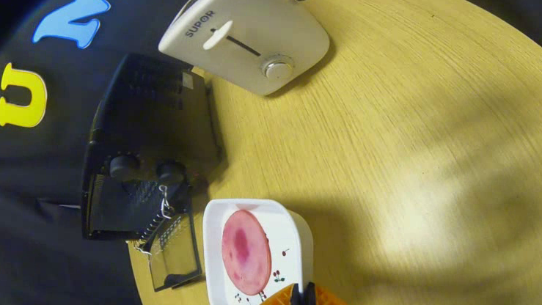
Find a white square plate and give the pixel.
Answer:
[291,234]

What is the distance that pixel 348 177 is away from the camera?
0.657 ft

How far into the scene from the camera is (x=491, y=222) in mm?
104

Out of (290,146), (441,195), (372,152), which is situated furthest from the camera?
(290,146)

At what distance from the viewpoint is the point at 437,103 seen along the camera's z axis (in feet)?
0.53

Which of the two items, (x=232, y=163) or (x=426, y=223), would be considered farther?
(x=232, y=163)

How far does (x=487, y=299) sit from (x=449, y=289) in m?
0.04

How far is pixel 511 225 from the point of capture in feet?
0.30

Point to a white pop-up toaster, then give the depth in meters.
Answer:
(246, 32), 0.207 meters

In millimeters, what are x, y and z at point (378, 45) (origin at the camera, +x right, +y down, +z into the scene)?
(112, -146, 221)

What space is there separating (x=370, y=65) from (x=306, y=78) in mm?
84

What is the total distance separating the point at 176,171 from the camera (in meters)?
0.29

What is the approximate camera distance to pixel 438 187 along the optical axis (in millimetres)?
143

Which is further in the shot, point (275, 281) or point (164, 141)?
point (164, 141)

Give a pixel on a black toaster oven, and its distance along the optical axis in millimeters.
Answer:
(147, 135), 263 millimeters

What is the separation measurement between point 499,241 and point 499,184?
0.162 ft

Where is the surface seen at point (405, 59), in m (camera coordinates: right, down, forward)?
(0.128, -0.115, 0.194)

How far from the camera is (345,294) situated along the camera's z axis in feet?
0.53

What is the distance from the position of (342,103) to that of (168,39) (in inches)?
7.80

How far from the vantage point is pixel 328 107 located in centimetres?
24.0

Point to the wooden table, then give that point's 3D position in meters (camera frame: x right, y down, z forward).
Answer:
(458, 142), at (0.143, -0.016, 0.141)
